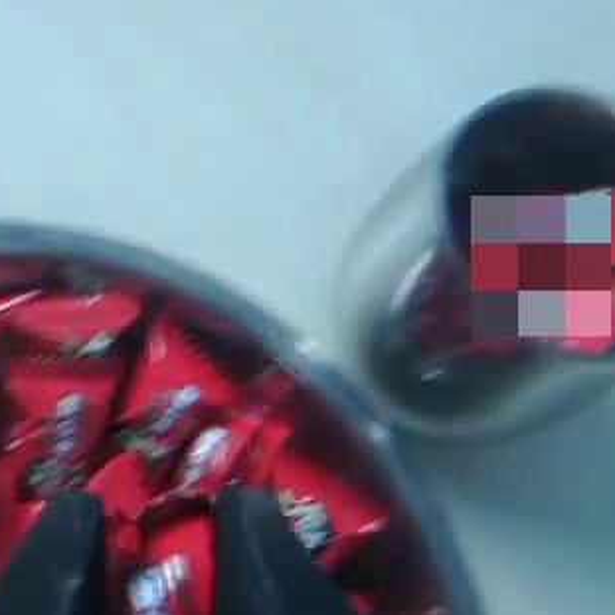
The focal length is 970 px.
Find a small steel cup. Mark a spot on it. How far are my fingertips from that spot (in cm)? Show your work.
Where the fingertips would meet: at (160, 559), depth: about 12.0 cm
Small steel cup: at (447, 382), depth: about 23.4 cm
Ahead = object depth - fingertip depth = 23.4 - 12.0 = 11.4 cm
Right of the fingertips: about 6.8 cm
Down from the fingertips: about -1.2 cm
Straight-line distance = sqrt(ahead^2 + right^2 + down^2) = sqrt(11.4^2 + 6.8^2 + (-1.2)^2) = 13.3 cm
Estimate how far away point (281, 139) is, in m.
0.303
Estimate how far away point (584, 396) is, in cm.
22.7
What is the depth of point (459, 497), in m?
0.269
